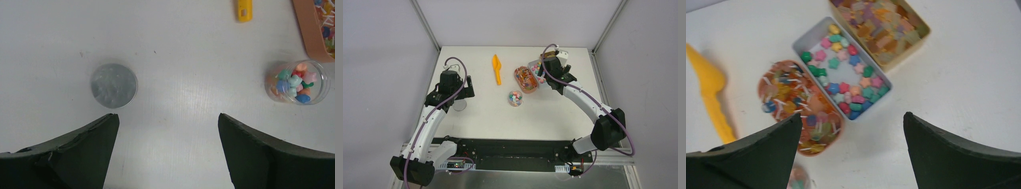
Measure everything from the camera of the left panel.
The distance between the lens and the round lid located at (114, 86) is 13 in.
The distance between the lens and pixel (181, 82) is 13 in.
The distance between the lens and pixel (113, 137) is 5 in.
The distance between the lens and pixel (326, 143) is 15 in.
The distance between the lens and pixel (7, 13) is 12 in.
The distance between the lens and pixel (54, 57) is 12 in.
